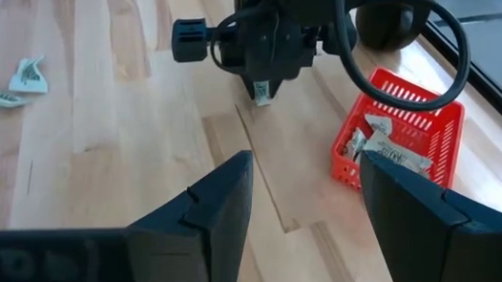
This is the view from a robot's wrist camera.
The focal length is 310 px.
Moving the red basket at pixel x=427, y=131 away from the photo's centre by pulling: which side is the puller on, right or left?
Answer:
right
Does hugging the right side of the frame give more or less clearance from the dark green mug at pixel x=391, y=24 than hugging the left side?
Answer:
less
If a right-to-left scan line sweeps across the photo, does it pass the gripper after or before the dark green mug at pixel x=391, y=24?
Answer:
after
